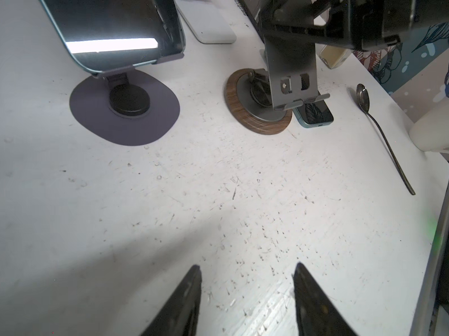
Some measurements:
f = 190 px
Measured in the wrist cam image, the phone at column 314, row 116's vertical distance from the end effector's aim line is 0.02 m up.
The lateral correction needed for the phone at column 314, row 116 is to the right.
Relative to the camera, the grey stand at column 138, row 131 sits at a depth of 0.17 m.
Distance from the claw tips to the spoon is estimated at 0.39 m.
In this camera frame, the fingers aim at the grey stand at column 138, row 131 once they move up.
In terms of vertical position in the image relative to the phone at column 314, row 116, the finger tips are further down.
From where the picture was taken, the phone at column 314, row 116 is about 0.28 m away.
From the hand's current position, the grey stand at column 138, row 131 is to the left.
